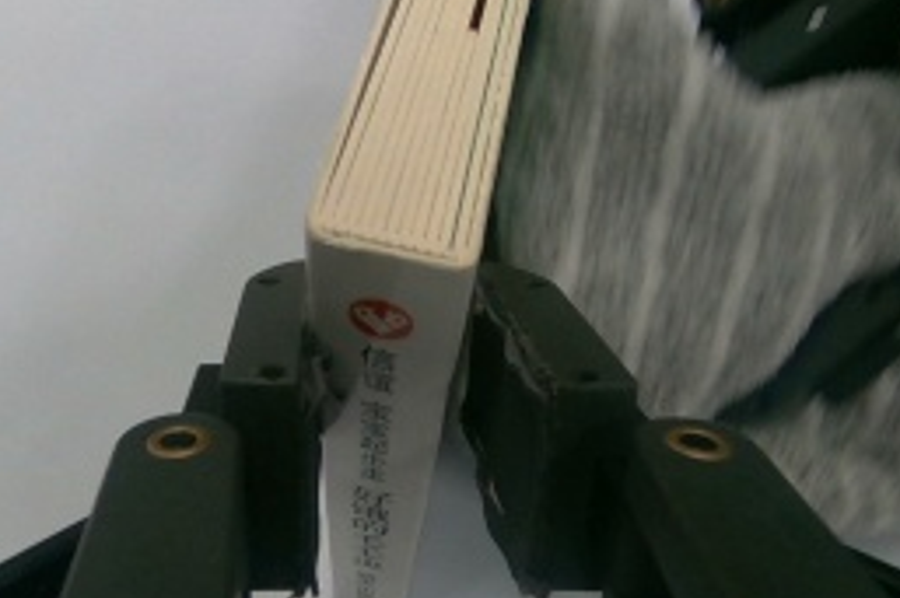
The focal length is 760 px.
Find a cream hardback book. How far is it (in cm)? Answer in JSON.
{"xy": [400, 208], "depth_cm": 8.0}
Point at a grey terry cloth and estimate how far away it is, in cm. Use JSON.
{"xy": [705, 197], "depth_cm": 13.2}
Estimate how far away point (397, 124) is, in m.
0.087
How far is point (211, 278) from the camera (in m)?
0.225
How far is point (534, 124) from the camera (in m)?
0.135
